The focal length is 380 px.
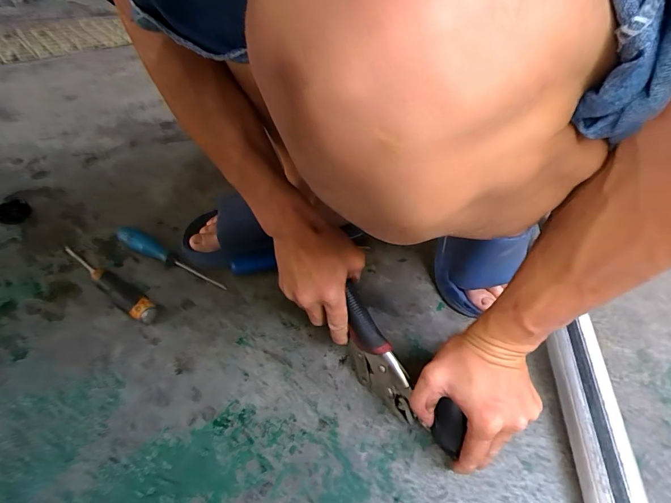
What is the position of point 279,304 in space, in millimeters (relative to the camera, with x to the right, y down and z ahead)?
(-75, 71, 503)

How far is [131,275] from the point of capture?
1.665 feet

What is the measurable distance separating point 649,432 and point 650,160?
401 millimetres

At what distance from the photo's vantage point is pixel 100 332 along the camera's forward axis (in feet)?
1.45

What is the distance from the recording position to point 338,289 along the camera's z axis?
383mm

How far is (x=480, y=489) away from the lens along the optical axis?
37.3 centimetres

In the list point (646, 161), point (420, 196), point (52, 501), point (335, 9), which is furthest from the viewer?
point (52, 501)

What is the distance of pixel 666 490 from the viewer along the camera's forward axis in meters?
0.39

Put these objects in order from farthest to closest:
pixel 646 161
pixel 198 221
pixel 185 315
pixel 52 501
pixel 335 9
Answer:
1. pixel 198 221
2. pixel 185 315
3. pixel 52 501
4. pixel 646 161
5. pixel 335 9

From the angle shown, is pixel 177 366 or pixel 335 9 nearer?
pixel 335 9

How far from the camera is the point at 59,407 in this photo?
389 mm

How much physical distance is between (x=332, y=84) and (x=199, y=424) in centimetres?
38.1

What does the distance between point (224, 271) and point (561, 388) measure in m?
0.44

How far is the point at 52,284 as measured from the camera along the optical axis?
1.629ft

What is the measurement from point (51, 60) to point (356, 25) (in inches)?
51.68

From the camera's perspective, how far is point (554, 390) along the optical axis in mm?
432

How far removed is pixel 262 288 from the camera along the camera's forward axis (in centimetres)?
51.7

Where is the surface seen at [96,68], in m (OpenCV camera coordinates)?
(-0.650, -0.497, 1.022)

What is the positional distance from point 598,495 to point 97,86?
119.0cm

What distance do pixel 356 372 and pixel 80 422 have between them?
0.29m

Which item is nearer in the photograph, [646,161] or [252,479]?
[646,161]

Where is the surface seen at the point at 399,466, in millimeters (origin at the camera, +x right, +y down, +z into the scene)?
(65, 216, 378)

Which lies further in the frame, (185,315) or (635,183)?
(185,315)
